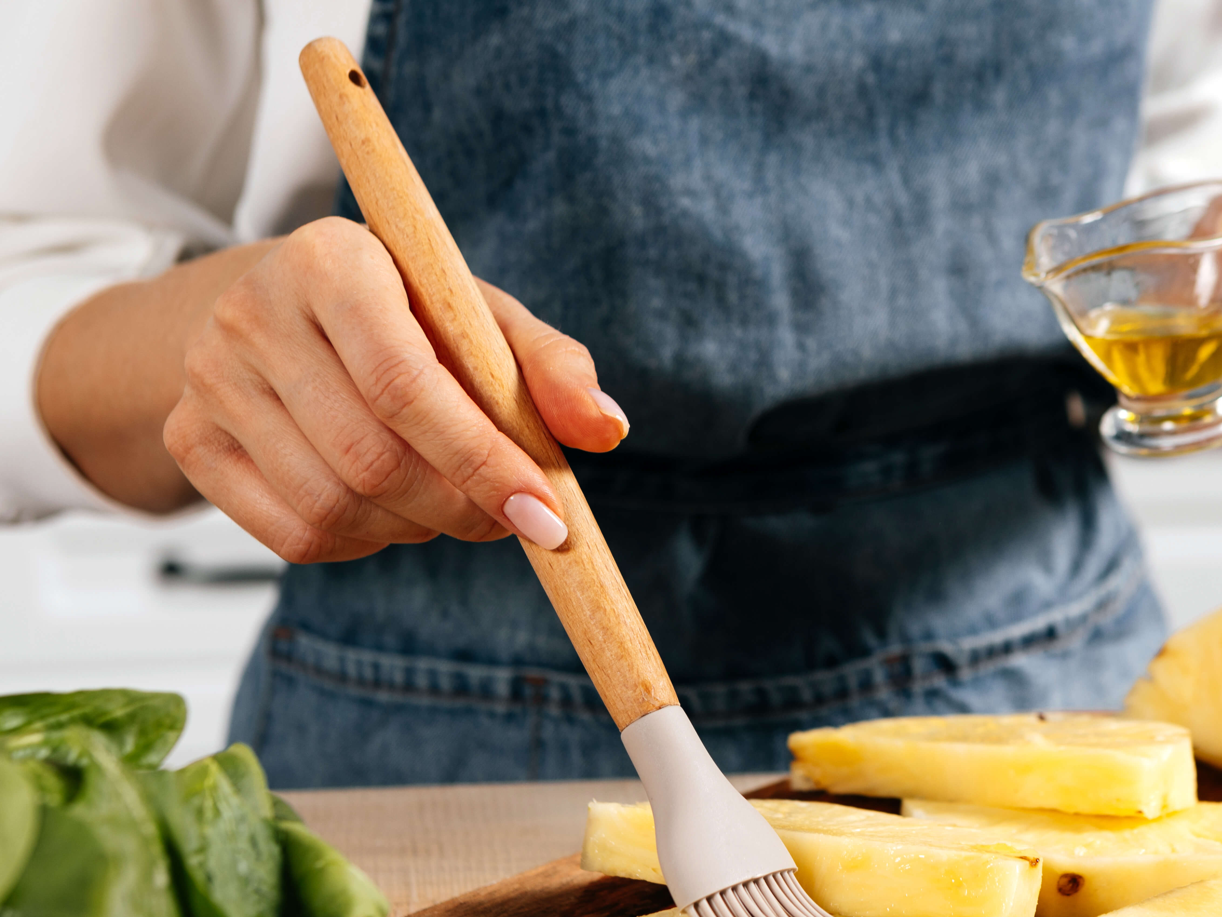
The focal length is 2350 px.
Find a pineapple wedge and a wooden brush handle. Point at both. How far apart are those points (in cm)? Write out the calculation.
Pineapple wedge: at (863, 864), depth ≈ 55.3 cm
Wooden brush handle: at (488, 381), depth ≈ 55.8 cm
Offset in the image plane ≈ 14.5 cm
Depth offset = 55.8 - 55.3 = 0.5 cm
Total distance = √(offset in the image plane² + depth offset²) = √(14.5² + 0.5²) = 14.5 cm
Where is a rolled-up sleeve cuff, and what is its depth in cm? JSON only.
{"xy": [10, 394], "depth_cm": 71.5}
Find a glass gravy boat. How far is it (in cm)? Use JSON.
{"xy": [1163, 305], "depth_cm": 66.8}
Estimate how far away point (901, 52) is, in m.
0.744
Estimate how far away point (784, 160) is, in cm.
73.6
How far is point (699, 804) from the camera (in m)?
0.549
